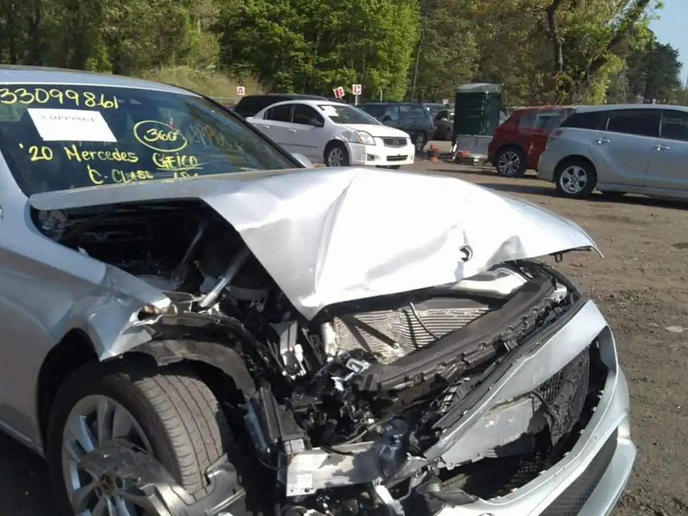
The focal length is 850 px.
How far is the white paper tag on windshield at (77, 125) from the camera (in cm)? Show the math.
Edges: (28, 108), (116, 141)
True span ≈ 42.7 cm
Span in pixels = sqrt((116 - 28)^2 + (141 - 108)^2) = 94 px
Depth = focal length * true span / span in pixels = 850 * 42.7 / 94 = 386.1 cm
